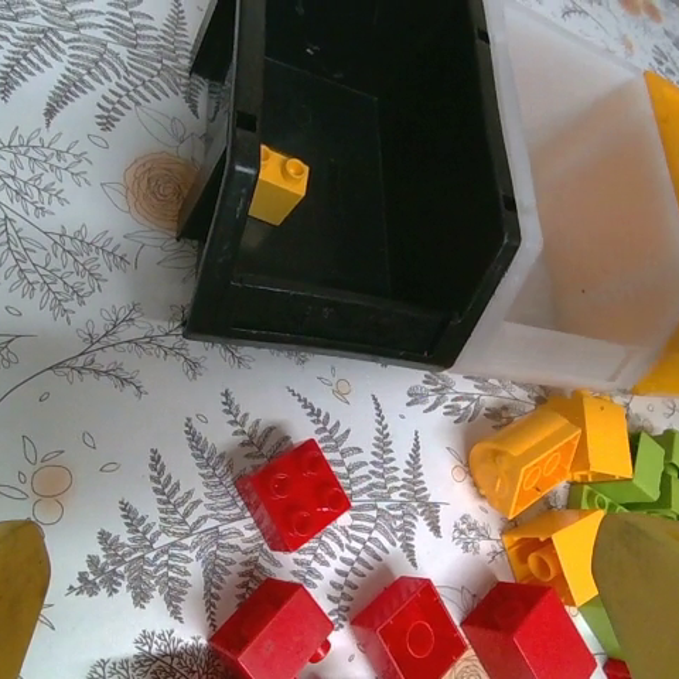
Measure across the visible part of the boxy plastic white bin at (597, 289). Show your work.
True span ≈ 18.3 cm
Opposite edges: (572, 387), (599, 50)
Apparent span = √((599 − 572)² + (387 − 50)²) = 338 px
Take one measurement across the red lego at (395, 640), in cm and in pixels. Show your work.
True span ≈ 3.5 cm
Opposite edges: (368, 656), (445, 612)
Apparent span = √((445 − 368)² + (656 − 612)²) = 89 px
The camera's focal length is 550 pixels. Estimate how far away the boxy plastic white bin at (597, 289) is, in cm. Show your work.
Depth = focal length × true span / apparent span = 550 × 18.3 / 338 = 29.8 cm
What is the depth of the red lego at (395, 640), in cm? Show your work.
Depth = focal length × true span / apparent span = 550 × 3.5 / 89 = 21.6 cm
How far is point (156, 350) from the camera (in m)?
0.220
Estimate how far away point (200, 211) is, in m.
0.207
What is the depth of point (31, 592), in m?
0.090
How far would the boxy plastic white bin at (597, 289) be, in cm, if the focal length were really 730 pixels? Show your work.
Depth = focal length × true span / apparent span = 730 × 18.3 / 338 = 39.5 cm
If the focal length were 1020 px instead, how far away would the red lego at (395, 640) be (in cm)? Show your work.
Depth = focal length × true span / apparent span = 1020 × 3.5 / 89 = 40.1 cm
